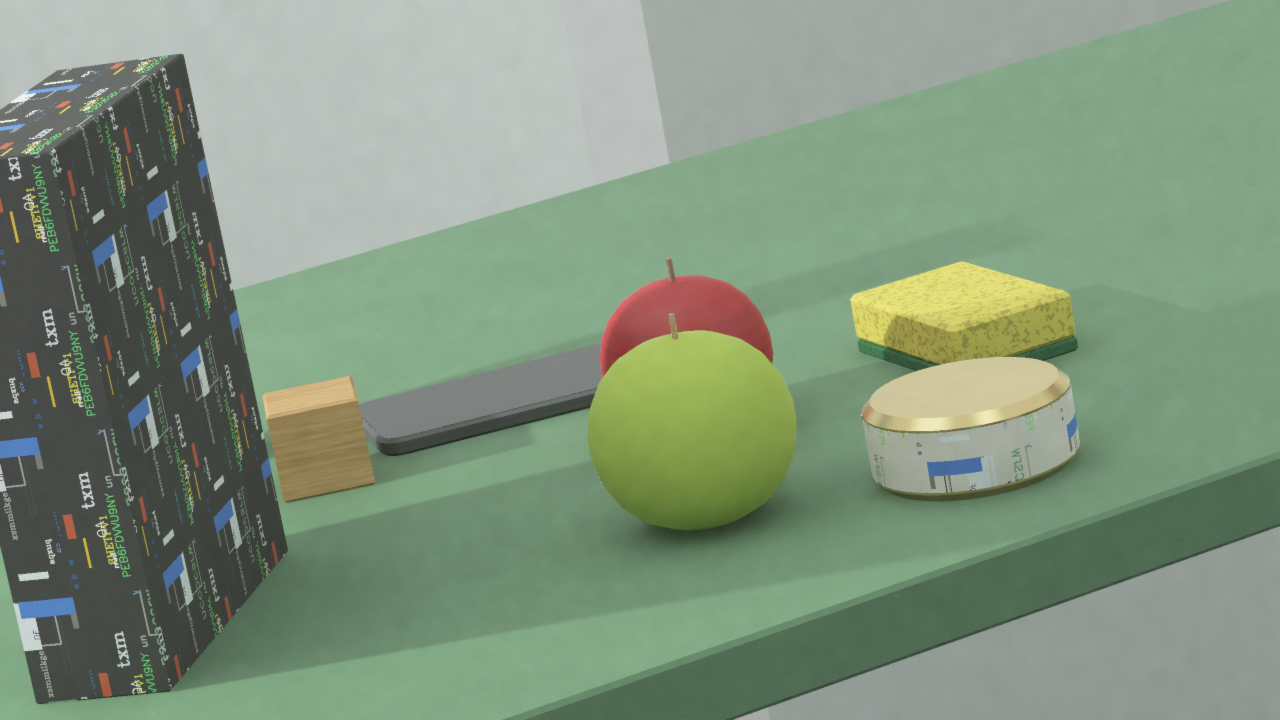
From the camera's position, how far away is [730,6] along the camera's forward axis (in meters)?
3.384

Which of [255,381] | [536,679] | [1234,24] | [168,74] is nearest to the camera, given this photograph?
[536,679]

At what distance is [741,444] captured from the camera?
1.661 metres

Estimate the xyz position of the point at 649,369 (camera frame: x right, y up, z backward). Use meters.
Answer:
(0.004, -0.004, -1.671)

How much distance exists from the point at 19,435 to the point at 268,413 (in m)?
0.241

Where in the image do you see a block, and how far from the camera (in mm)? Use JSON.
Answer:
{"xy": [318, 439], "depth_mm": 1833}

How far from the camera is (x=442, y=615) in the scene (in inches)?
65.06

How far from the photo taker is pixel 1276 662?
147.13 inches

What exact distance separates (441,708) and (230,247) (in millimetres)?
2677

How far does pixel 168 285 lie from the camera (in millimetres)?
1667

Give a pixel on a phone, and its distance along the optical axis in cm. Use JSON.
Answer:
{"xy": [483, 402], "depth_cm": 190.8}

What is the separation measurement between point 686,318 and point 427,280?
0.415 m

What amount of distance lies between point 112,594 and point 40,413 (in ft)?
0.248

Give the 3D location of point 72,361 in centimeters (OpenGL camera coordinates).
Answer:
(-21.4, -0.1, -158.8)

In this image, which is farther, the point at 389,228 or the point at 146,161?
the point at 389,228

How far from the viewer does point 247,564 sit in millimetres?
1719

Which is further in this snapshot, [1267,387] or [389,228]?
[389,228]

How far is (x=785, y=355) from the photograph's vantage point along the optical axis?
1.924 metres

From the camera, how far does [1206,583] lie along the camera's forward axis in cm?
368.9
